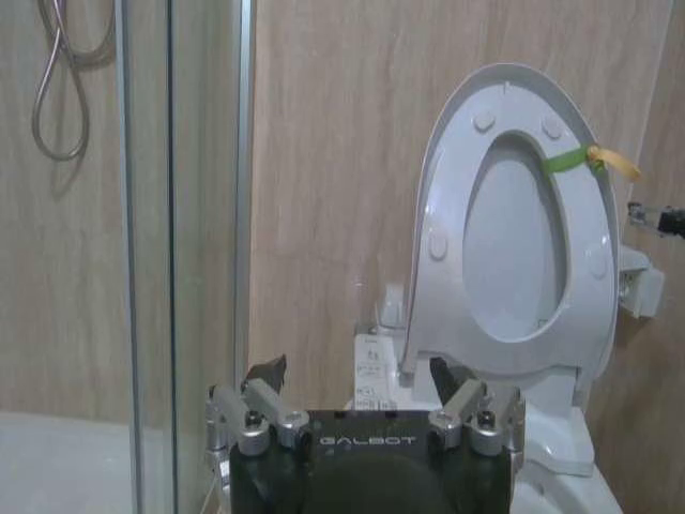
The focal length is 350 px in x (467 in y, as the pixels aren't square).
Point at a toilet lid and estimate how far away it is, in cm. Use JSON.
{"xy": [515, 295], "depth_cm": 72.7}
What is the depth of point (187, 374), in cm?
69.0
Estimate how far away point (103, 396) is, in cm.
105.9
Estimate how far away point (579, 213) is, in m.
0.656
